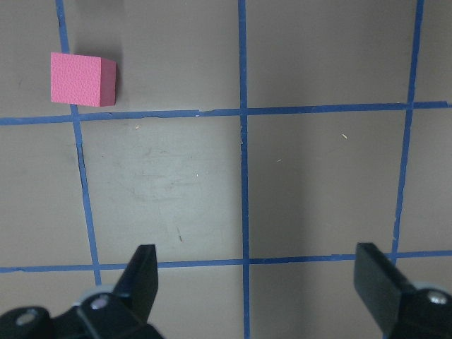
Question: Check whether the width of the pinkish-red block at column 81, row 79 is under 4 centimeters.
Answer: no

